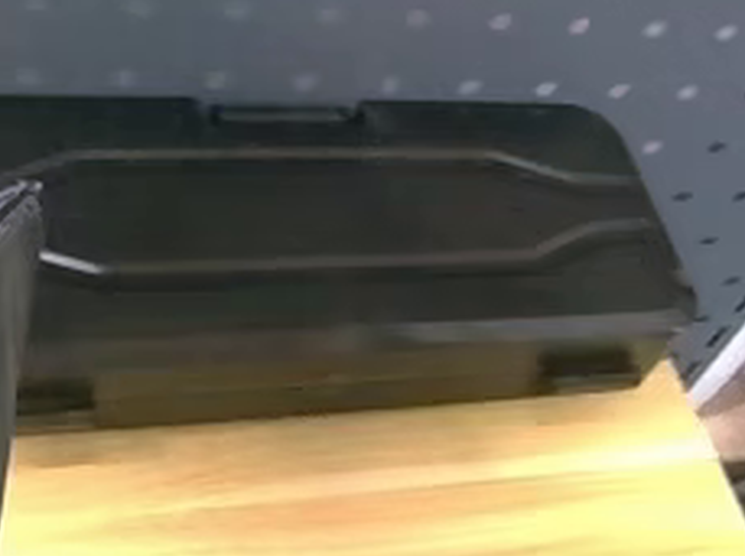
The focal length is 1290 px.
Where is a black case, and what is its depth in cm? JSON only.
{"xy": [252, 261], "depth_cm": 31.3}
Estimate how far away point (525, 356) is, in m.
0.336
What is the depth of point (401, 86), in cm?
36.3
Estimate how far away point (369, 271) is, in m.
0.321
